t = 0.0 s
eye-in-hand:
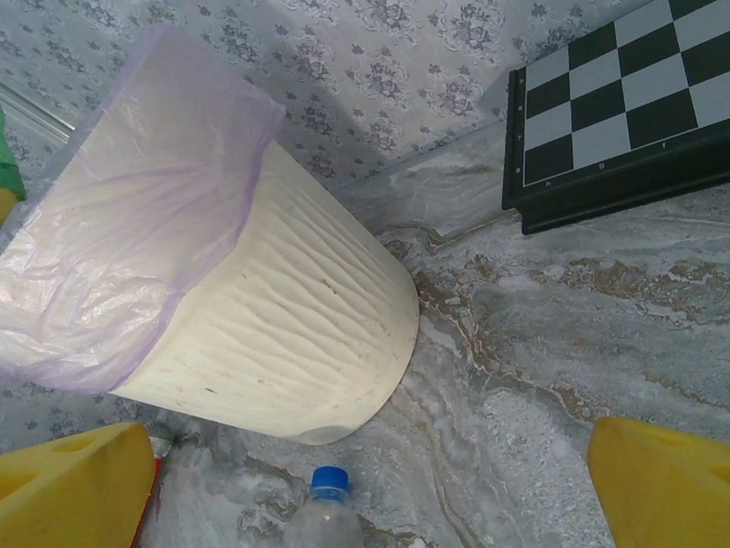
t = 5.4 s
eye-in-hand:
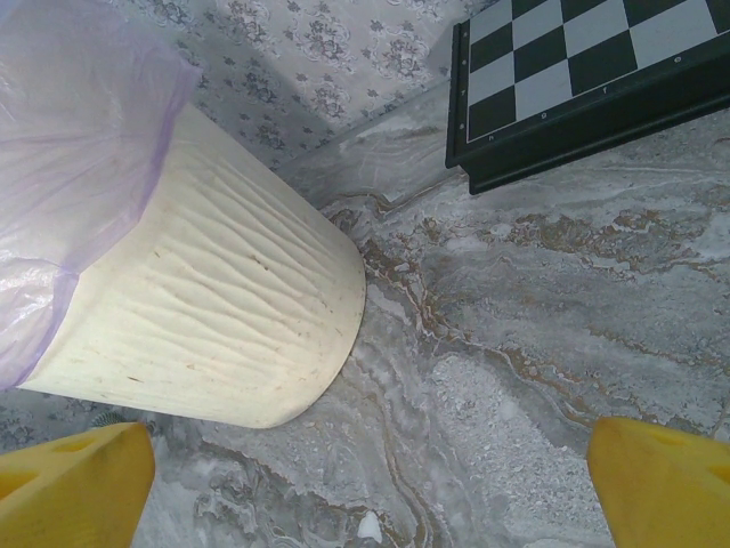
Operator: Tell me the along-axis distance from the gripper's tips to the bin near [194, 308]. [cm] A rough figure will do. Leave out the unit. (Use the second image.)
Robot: 18
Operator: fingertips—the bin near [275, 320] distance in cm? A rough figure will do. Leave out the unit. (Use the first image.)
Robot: 22
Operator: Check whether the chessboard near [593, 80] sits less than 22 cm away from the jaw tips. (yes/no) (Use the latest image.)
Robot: no
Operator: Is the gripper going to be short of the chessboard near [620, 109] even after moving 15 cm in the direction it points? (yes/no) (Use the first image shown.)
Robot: yes
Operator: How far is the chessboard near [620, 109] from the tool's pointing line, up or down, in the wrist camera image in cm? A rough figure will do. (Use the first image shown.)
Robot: 4 up
